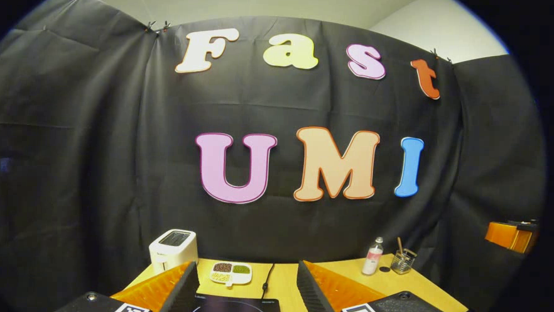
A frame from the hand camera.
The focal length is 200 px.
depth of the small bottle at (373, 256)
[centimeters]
61.2cm, roughly.
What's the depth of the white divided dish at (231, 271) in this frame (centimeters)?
Roughly 61.3cm from the viewpoint.
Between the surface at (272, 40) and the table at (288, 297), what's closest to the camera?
The closer one is the table at (288, 297).
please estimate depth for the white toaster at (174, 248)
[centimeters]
It's about 50.0cm away.
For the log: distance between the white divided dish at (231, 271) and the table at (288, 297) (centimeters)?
It comes to 24.6cm.
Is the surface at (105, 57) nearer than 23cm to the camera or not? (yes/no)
no
